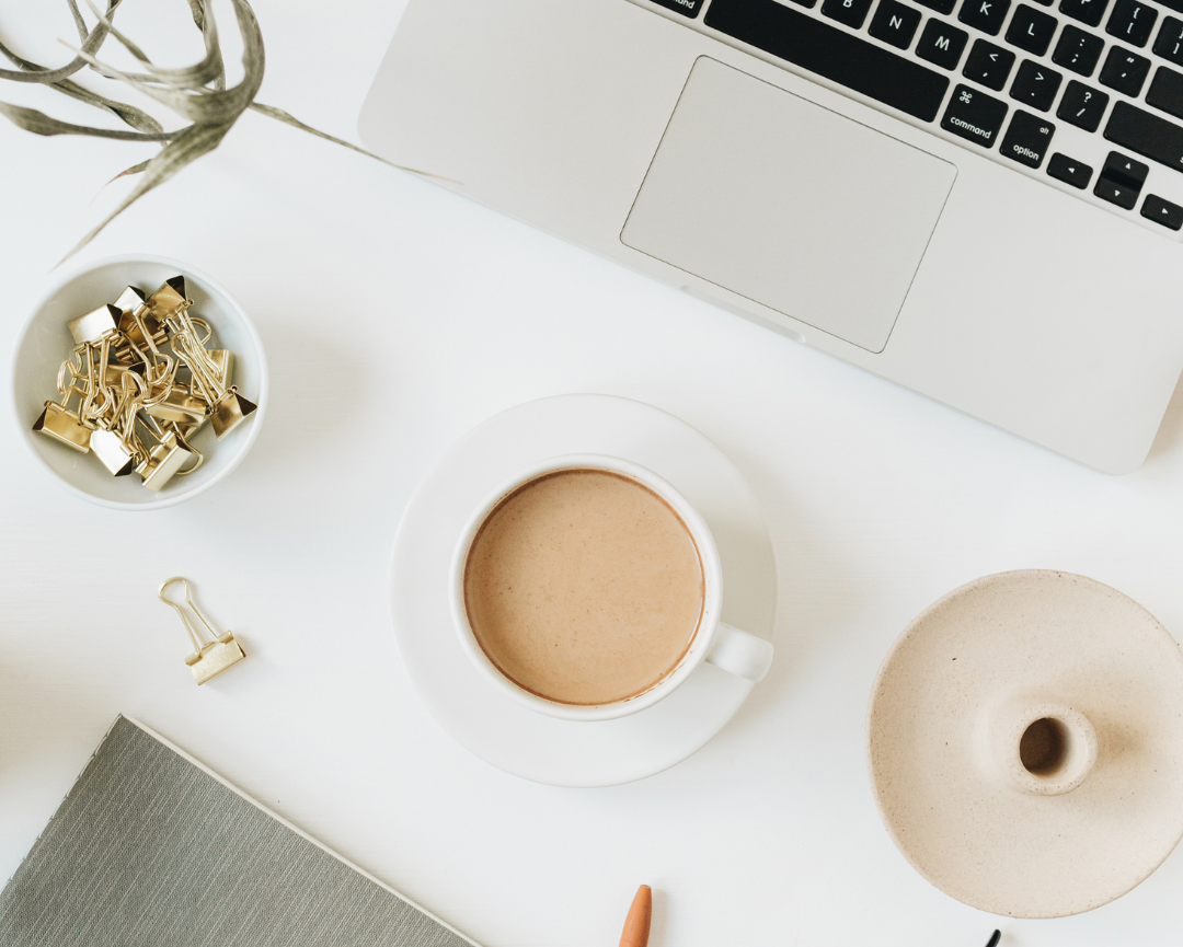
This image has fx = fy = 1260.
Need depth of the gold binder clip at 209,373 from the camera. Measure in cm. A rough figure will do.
47
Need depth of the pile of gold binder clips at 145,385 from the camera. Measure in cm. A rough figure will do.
47
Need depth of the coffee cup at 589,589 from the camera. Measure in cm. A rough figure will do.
45
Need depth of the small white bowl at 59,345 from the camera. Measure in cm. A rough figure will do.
46
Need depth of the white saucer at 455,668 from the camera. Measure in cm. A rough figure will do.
47
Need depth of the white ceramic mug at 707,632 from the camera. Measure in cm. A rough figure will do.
42
